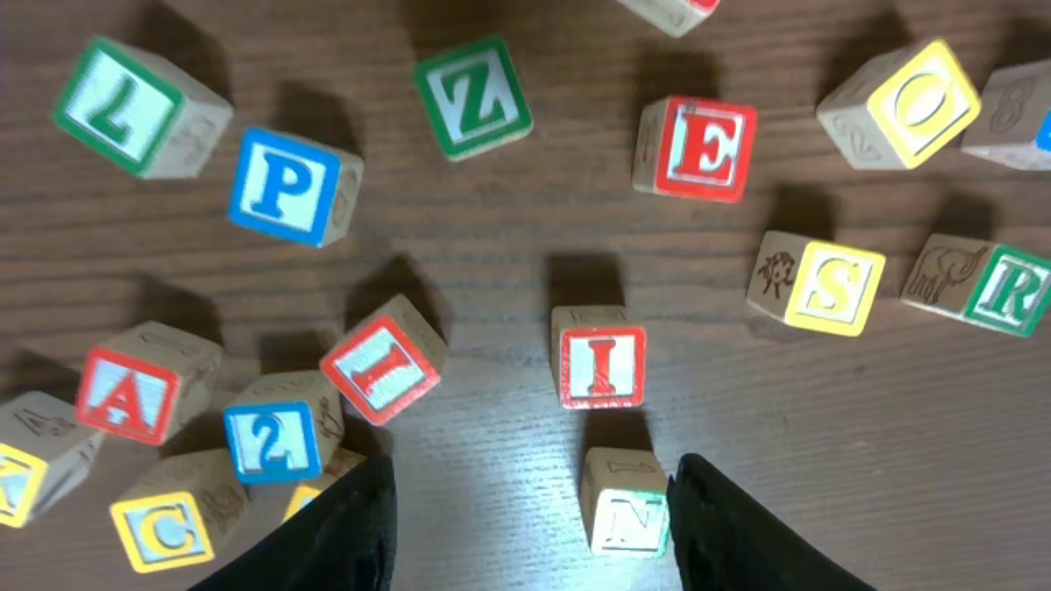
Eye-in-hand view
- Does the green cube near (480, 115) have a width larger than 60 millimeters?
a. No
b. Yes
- a.
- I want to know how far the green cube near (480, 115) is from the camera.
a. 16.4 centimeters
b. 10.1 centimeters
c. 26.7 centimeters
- a.
